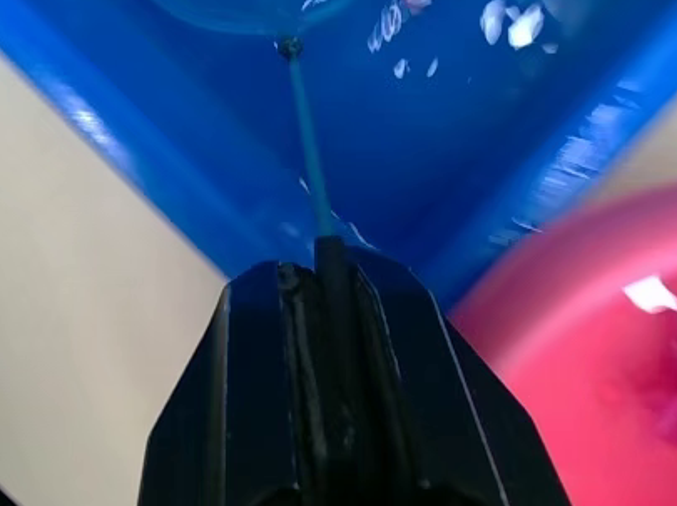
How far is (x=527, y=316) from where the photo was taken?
10.3 centimetres

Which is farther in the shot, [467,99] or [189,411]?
[467,99]

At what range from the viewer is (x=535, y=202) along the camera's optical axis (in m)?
0.124

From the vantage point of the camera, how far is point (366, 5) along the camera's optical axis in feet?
0.527

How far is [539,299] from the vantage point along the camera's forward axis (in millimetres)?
104

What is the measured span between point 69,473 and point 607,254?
0.582 ft

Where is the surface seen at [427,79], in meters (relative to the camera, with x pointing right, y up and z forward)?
(0.022, 0.043, 0.161)

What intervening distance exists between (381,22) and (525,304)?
87mm

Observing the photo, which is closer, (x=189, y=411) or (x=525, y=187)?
(x=189, y=411)

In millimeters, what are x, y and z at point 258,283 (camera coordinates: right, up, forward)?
(-9, -3, 76)

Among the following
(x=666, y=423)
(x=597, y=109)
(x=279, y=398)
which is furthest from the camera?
(x=666, y=423)

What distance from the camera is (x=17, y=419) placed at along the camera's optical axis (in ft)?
0.674

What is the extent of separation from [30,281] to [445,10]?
0.146 meters

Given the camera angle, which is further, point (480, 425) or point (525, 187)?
point (525, 187)

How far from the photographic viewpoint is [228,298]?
73 millimetres

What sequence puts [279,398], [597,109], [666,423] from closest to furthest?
[279,398] < [597,109] < [666,423]

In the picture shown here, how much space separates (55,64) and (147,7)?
0.161 feet

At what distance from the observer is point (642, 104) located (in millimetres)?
120

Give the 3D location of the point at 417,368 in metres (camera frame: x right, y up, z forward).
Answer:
(0.008, -0.011, 0.065)

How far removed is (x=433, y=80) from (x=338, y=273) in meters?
0.095

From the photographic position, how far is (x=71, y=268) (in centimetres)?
19.6

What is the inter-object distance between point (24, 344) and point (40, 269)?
0.084ft

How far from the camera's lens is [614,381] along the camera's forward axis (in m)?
0.170
